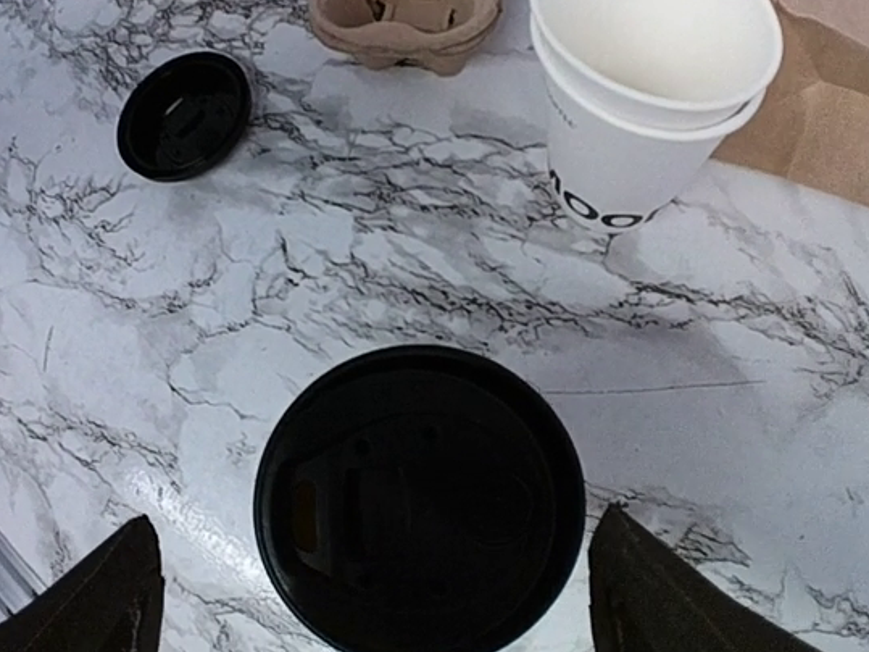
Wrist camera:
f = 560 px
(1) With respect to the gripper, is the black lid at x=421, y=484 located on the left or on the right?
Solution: right
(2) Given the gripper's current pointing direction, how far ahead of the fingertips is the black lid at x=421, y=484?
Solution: 0.029 metres
